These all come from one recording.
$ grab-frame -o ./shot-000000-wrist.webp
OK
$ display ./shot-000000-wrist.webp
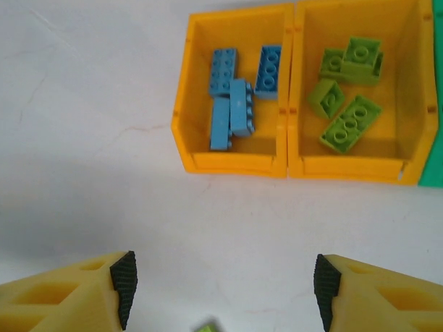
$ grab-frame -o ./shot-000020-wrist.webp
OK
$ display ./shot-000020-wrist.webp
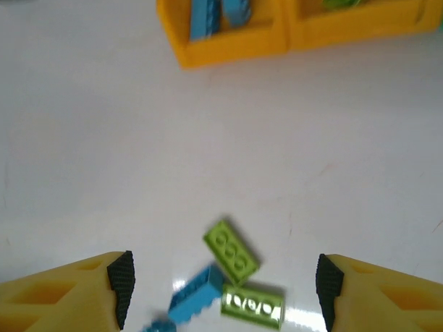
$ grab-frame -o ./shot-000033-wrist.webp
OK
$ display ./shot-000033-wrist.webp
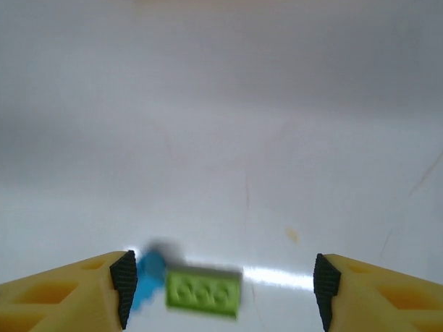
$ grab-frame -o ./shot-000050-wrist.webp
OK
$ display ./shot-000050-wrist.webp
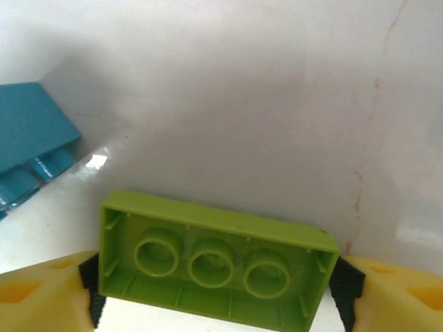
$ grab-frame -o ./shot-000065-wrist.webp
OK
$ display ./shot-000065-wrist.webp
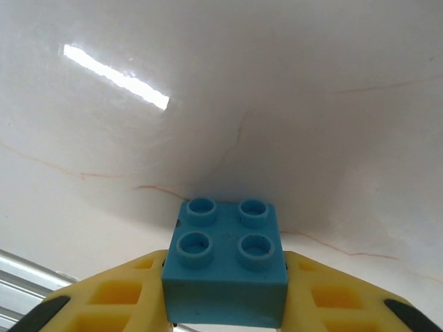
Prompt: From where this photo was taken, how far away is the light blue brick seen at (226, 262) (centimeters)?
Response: About 7.5 centimeters.

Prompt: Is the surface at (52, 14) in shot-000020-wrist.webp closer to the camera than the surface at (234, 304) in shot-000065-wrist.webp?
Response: No.

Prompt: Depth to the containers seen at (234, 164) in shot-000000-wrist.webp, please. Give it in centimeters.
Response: About 31.6 centimeters.

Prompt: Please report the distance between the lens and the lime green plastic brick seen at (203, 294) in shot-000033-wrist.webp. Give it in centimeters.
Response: About 24.2 centimeters.

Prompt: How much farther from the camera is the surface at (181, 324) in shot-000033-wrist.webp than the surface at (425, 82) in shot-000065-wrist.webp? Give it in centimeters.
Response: 18.6 centimeters.

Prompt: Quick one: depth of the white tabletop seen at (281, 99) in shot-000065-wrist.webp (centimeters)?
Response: About 7.8 centimeters.

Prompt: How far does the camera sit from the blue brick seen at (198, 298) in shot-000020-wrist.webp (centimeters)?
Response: About 28.9 centimeters.

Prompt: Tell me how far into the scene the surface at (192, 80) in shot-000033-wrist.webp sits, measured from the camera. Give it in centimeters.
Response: About 24.1 centimeters.

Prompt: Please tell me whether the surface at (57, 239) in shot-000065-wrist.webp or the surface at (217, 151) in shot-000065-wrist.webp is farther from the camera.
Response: The surface at (57, 239) in shot-000065-wrist.webp.

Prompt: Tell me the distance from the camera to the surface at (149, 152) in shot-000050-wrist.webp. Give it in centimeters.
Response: About 8.2 centimeters.

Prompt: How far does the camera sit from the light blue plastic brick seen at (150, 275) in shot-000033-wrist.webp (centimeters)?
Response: About 22.7 centimeters.

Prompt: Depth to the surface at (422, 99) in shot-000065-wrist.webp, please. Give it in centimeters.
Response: About 7.4 centimeters.

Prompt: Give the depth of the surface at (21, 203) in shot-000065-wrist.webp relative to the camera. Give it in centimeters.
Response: About 10.5 centimeters.

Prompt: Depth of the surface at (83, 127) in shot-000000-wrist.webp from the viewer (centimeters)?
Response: About 44.2 centimeters.

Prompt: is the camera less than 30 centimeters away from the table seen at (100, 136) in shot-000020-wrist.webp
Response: No.

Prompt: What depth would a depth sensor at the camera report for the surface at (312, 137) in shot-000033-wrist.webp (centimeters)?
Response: About 22.5 centimeters.

